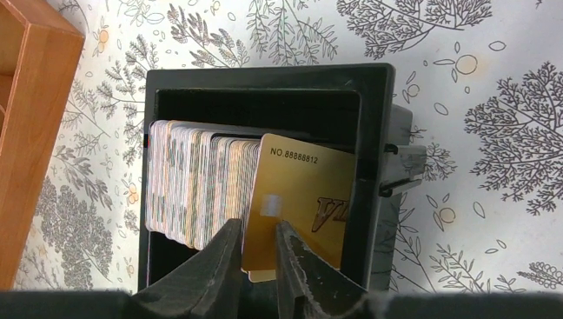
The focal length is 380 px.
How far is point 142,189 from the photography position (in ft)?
0.611

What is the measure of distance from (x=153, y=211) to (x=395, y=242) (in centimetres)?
12.6

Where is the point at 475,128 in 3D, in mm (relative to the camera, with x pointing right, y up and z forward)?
(91, 14, 181)

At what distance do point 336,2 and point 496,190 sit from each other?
0.129 meters

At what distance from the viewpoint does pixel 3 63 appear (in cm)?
37.5

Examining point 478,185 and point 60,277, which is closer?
point 478,185

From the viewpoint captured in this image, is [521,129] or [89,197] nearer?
[521,129]

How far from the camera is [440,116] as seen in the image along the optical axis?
0.189 metres

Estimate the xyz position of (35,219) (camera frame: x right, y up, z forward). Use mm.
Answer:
(-281, -68, 407)

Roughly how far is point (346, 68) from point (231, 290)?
0.266 feet

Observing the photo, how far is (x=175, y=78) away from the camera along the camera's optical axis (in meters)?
0.173

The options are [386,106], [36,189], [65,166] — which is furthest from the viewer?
[36,189]

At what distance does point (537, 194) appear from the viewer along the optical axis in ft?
0.556

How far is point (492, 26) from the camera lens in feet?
0.582

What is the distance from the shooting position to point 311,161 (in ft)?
0.475

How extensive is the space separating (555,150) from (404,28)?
8.9 centimetres

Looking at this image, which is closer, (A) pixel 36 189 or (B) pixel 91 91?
(B) pixel 91 91

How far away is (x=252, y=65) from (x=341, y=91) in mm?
126

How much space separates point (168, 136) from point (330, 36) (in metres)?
0.109

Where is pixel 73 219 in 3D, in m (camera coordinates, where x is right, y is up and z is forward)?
(-0.211, -0.060, 0.365)

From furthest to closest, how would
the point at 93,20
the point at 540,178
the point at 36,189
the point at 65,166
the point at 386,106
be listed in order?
the point at 36,189 > the point at 65,166 > the point at 93,20 > the point at 540,178 > the point at 386,106

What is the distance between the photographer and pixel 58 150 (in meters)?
0.374

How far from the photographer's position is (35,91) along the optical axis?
33.2cm
